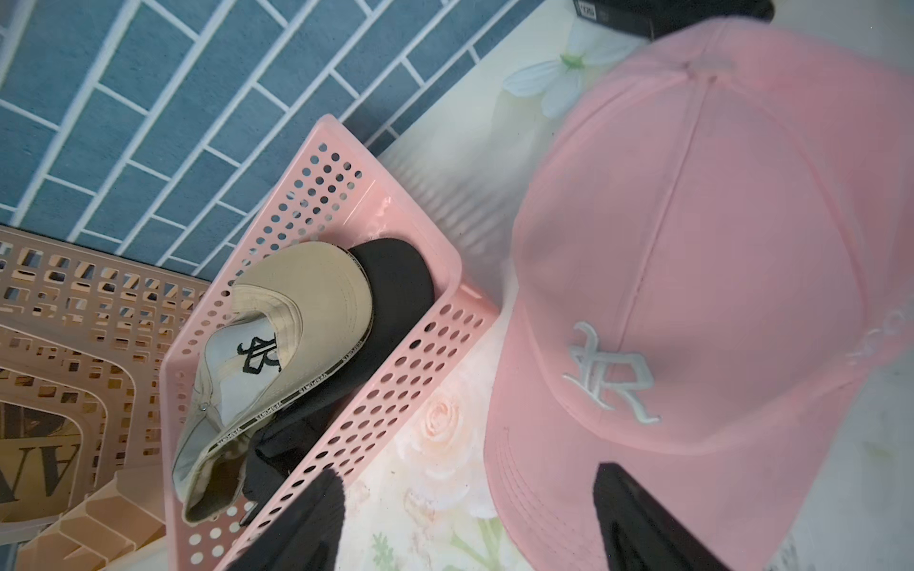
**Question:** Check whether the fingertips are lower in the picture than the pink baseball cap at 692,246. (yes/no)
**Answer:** yes

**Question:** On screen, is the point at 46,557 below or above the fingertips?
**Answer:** below

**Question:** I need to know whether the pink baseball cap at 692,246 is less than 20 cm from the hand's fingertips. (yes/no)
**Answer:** yes

